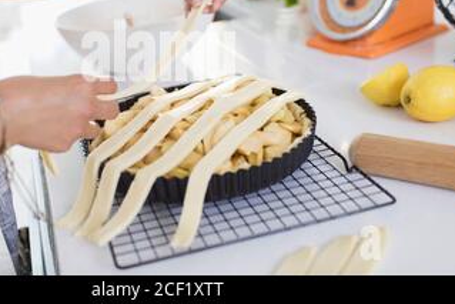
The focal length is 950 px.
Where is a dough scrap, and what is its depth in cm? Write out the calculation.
Pixel: (173, 159)
Opposite edges: (93, 240), (257, 80)
Size in the image = √((257 - 93)² + (240 - 80)²) = 229 px
Real size ≈ 25.1 cm
Depth = focal length · real size / size in the image = 950 · 25.1 / 229 = 104.1 cm
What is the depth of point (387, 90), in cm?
125.8
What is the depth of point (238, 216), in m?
1.06
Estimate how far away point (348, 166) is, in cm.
112.3
